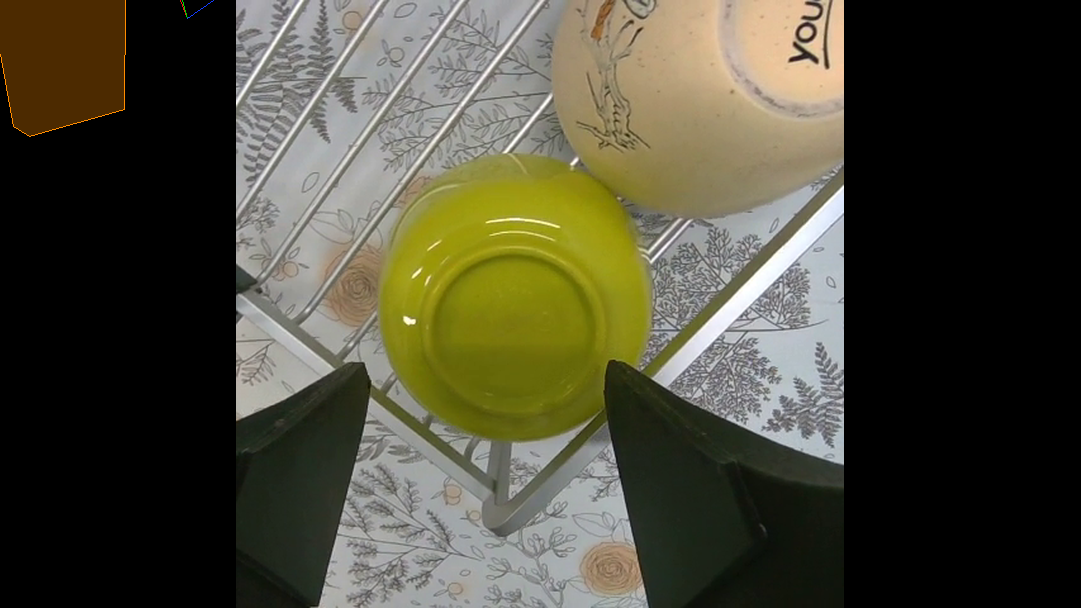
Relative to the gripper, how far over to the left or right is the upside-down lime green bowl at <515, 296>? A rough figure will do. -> 1 cm to the right
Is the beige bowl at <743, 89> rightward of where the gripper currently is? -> Yes
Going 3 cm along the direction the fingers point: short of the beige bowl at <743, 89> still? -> Yes
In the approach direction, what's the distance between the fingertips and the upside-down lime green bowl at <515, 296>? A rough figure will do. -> 2 cm
